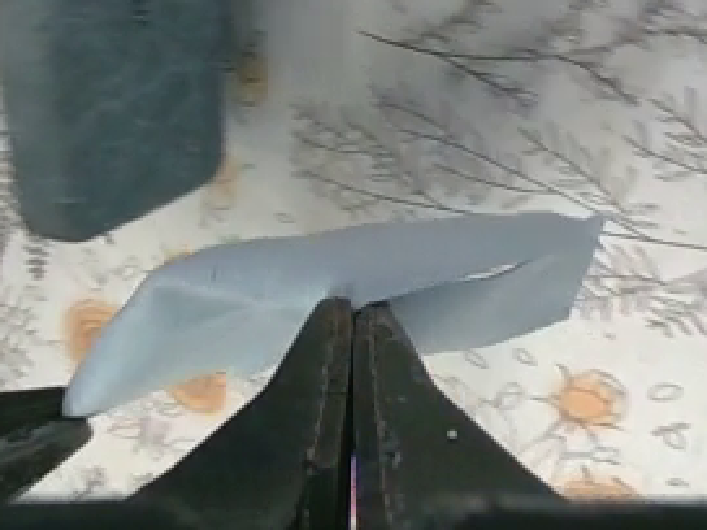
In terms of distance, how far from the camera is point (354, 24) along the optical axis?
0.279 meters

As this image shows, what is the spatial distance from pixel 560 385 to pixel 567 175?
0.205ft

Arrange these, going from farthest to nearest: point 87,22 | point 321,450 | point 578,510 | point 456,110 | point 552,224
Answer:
point 456,110, point 87,22, point 552,224, point 321,450, point 578,510

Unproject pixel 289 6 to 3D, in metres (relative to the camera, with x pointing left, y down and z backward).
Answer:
(0.018, -0.074, -0.287)

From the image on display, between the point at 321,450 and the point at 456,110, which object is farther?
the point at 456,110

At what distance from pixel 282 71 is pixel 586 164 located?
94 millimetres

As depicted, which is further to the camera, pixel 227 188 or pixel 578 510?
pixel 227 188

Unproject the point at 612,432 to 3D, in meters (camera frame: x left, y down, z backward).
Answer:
(-0.072, 0.046, -0.287)

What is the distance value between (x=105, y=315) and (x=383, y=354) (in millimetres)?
276

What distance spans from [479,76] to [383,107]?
1.23 inches

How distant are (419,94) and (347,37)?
0.027 metres

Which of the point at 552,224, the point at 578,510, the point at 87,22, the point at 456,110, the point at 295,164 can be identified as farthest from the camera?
the point at 295,164

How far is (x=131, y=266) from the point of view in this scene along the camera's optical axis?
0.358 metres

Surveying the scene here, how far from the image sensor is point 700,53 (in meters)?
0.236

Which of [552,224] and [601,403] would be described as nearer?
[552,224]

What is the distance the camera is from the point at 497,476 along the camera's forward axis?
83mm

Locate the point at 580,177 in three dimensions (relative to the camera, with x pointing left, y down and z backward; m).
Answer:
(-0.059, -0.023, -0.263)

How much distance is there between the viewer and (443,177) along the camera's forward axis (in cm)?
28.4

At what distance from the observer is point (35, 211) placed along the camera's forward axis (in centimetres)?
24.5

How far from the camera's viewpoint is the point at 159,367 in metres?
0.217

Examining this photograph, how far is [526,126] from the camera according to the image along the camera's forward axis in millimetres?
265

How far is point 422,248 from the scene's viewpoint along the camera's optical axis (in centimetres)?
18.9

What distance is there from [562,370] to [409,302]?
0.119 metres
